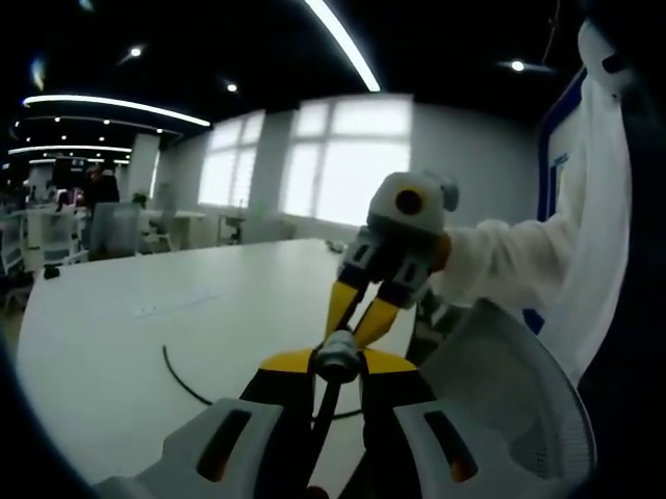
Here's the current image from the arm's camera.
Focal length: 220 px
Which one is closer up, the point at (304, 164) or the point at (170, 184)? Use a full sentence.
=> Of the point at (170, 184) and the point at (304, 164), the one nearer the lens is the point at (304, 164).
i need the depth for the point at (396, 157)
Use a full sentence.
=> The camera is separated from the point at (396, 157) by 7.6 feet.
Check: the point at (319, 281) nearer than 2 feet to camera?
=> Nope
What's the extra depth of the point at (276, 164) beyond the point at (462, 181)? Use a full sentence.
=> Along the optical axis, the point at (276, 164) lies beyond the point at (462, 181) by 2.9 feet.
